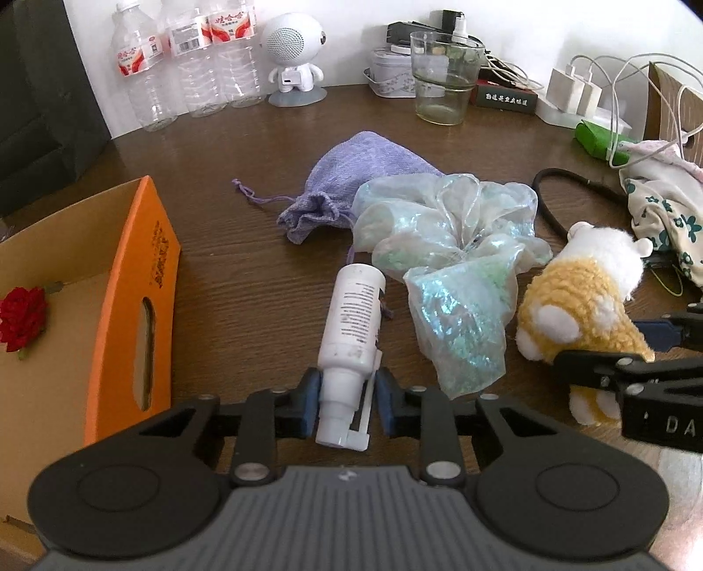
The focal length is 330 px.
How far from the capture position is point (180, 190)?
285 mm

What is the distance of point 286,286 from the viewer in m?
0.21

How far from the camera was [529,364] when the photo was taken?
0.568ft

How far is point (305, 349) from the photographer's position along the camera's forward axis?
18.5 centimetres

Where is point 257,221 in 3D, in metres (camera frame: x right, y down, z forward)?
(-0.073, -0.059, 0.250)

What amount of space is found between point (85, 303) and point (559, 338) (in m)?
0.33

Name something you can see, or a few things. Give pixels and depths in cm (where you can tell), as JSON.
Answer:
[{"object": "white pump bottle", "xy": [351, 316], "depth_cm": 15.6}, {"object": "orange cardboard box", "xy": [131, 307], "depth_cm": 13.7}, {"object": "back wall stand water bottles", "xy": [184, 57]}, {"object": "purple drawstring pouch", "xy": [351, 171], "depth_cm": 22.1}, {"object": "glass cup", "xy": [444, 79]}, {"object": "plush toy", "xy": [584, 299], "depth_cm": 13.2}]

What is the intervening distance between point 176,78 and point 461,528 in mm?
521

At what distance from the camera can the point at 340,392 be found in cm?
13.5

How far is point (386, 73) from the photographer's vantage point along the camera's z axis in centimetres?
36.7

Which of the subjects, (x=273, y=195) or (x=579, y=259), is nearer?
(x=579, y=259)

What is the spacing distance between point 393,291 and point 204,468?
0.16 metres

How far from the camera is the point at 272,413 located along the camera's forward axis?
0.268 ft

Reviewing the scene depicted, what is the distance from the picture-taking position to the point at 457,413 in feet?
0.29

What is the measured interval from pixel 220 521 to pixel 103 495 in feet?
0.08

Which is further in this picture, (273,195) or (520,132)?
(520,132)

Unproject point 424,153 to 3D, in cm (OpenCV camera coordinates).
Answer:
(7.6, -14.3, 30.6)

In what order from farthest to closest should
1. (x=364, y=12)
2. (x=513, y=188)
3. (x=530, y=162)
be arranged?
(x=364, y=12) > (x=530, y=162) > (x=513, y=188)
